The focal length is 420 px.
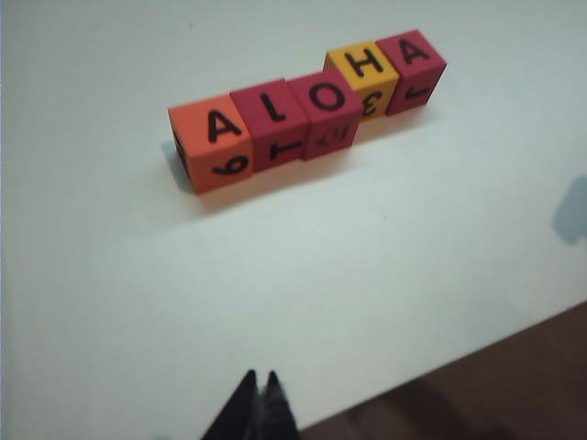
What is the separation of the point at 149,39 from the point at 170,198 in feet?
0.638

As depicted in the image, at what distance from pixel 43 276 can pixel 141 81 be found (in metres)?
0.205

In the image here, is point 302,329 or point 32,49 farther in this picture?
point 32,49

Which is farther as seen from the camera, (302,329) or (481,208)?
(481,208)

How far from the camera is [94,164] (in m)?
0.356

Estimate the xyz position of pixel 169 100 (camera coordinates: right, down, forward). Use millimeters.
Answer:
(-126, -115, 399)

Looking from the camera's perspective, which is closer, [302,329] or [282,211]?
[302,329]

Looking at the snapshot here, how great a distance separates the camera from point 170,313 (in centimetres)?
30.4

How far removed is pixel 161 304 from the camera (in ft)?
1.006

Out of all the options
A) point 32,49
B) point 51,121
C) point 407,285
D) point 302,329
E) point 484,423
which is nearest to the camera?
point 302,329

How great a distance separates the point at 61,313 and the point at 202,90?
0.235m

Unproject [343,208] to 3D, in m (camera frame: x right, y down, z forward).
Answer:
(0.037, -0.011, 0.364)

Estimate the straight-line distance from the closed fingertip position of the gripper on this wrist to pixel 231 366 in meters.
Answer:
0.210

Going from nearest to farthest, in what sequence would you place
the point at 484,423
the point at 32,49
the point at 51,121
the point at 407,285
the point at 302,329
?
the point at 302,329, the point at 407,285, the point at 51,121, the point at 32,49, the point at 484,423

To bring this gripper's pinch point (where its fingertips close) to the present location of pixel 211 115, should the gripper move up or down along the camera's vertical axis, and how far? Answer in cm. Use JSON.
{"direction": "up", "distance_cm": 12.2}

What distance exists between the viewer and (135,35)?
434 millimetres

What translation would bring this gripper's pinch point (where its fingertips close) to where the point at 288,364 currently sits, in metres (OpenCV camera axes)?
(0.000, 0.064, 0.202)

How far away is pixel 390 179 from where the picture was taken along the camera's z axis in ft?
1.263

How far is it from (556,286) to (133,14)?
491mm

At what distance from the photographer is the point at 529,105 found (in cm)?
45.3

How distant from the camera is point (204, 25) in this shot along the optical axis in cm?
45.4

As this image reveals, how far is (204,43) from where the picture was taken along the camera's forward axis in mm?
440

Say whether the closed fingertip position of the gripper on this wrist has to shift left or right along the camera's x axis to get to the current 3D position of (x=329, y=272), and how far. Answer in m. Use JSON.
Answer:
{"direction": "right", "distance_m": 0.032}

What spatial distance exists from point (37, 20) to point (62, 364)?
355 mm

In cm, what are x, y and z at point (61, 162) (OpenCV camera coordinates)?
(-20.2, -4.9, 35.3)

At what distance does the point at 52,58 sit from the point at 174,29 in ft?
0.402

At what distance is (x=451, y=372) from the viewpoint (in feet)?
3.378
